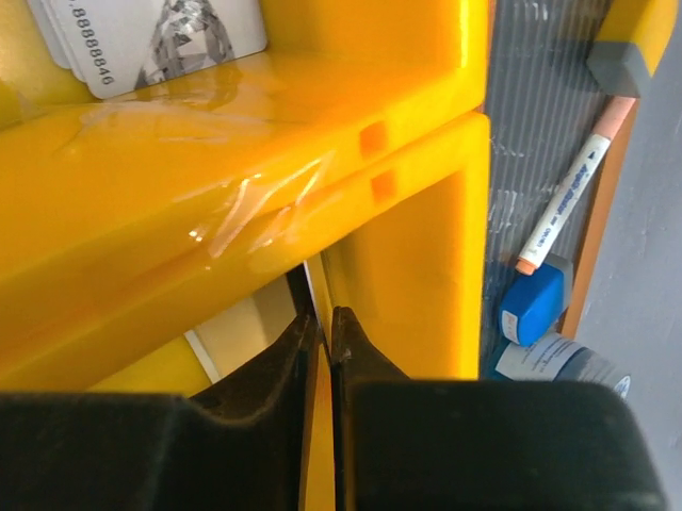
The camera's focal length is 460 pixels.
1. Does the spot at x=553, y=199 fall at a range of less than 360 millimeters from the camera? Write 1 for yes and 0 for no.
1
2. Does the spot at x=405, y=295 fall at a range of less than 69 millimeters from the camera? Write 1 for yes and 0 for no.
0
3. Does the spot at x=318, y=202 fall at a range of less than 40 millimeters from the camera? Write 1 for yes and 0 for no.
0
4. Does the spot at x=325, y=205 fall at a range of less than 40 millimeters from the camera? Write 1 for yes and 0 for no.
0
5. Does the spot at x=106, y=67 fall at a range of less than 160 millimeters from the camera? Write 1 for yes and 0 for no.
1
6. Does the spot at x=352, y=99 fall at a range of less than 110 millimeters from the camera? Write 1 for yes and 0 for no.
1
